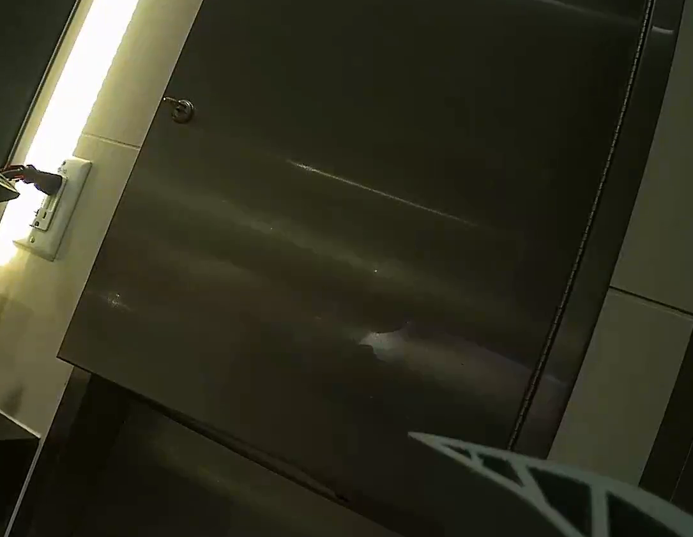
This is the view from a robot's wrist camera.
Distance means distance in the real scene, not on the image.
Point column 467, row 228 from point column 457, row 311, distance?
6.9 centimetres.
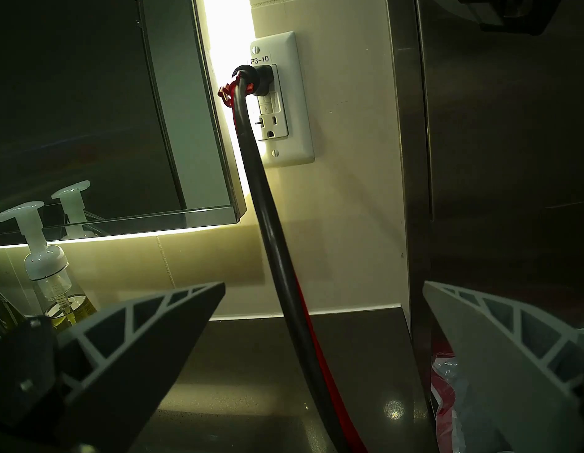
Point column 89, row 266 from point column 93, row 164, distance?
18.1 centimetres.
